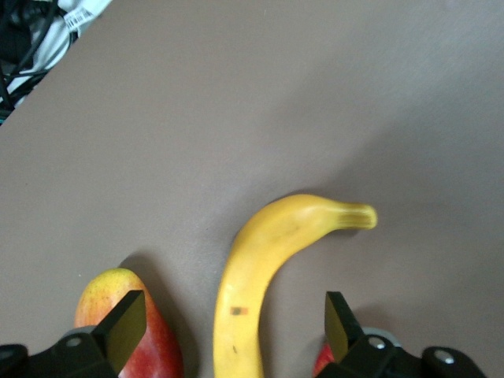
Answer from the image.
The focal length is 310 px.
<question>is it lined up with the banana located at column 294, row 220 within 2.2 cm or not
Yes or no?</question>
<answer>no</answer>
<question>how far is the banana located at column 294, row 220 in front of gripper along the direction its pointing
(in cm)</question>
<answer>roughly 3.8 cm</answer>
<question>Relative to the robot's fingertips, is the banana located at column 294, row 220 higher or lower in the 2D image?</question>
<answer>higher</answer>
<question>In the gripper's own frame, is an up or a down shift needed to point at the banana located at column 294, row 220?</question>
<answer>up</answer>
